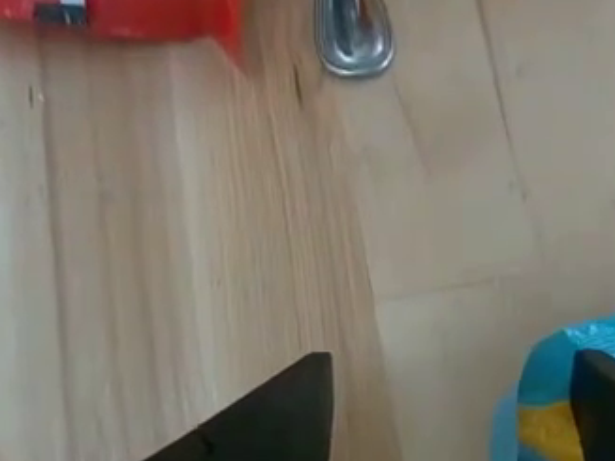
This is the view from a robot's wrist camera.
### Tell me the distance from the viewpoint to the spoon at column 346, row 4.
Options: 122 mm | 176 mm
176 mm

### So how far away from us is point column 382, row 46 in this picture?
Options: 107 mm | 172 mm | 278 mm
172 mm

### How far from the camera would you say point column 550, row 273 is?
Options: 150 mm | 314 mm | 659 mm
150 mm

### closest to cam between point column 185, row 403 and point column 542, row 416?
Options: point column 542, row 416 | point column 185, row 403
point column 542, row 416

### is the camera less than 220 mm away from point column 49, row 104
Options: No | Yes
Yes

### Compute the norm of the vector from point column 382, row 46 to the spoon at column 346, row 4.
16 mm.

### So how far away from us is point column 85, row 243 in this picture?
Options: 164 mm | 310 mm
164 mm

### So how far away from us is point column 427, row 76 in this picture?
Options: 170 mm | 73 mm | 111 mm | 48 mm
170 mm

